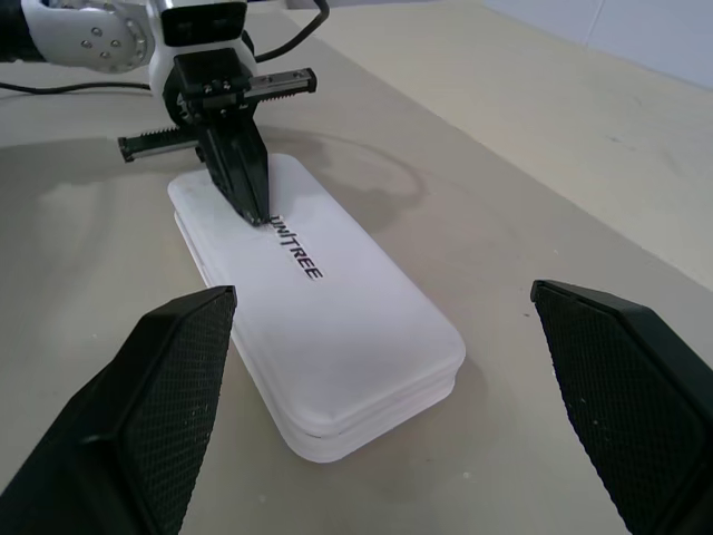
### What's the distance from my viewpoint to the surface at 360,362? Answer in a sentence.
Along the camera's viewing axis, the surface at 360,362 is 17.9 centimetres out.

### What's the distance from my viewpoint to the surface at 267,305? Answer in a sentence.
Along the camera's viewing axis, the surface at 267,305 is 20.2 centimetres out.

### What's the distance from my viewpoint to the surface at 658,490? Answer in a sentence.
Along the camera's viewing axis, the surface at 658,490 is 6.2 centimetres out.

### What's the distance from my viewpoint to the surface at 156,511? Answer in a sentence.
Along the camera's viewing axis, the surface at 156,511 is 6.2 centimetres out.

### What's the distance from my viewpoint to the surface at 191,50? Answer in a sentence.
Along the camera's viewing axis, the surface at 191,50 is 25.2 centimetres out.

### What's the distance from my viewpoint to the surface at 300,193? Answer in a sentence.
Along the camera's viewing axis, the surface at 300,193 is 27.3 centimetres out.

